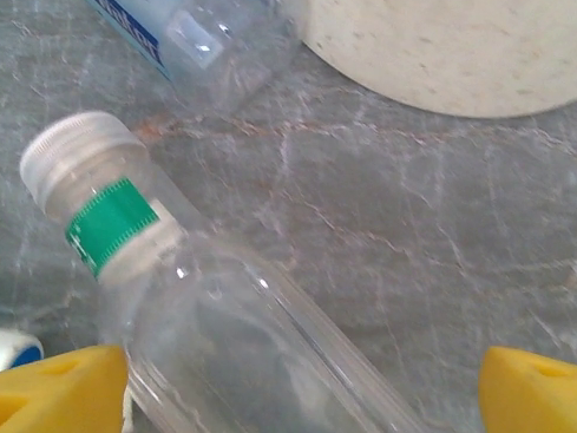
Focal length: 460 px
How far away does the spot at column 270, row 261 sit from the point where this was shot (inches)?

Approximately 7.5 inches.

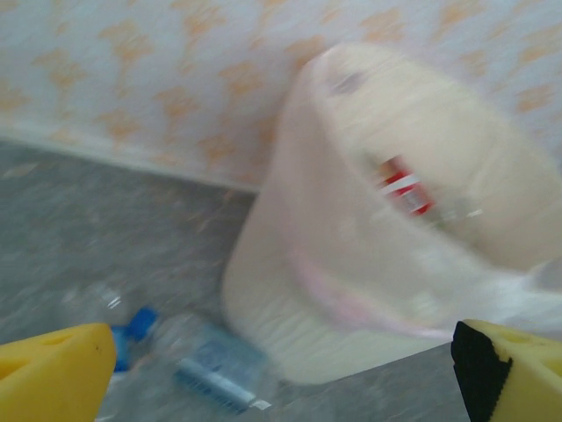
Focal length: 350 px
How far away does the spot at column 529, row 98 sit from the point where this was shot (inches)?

Approximately 20.6 inches.

